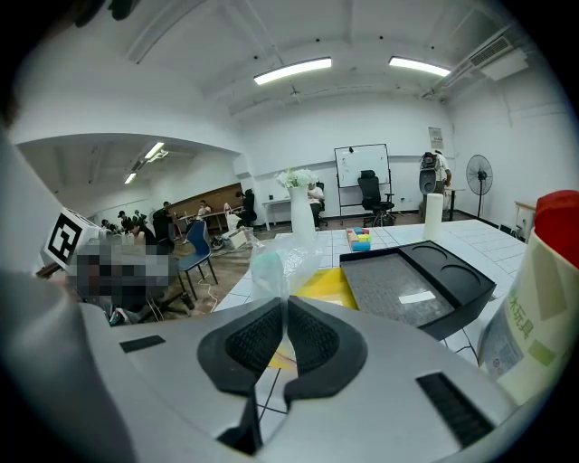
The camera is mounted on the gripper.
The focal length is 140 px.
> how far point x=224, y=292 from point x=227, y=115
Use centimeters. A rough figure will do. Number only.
384
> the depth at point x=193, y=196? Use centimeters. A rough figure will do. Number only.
430
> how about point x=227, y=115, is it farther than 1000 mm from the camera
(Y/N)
Y
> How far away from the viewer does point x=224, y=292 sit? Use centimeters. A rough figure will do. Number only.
143
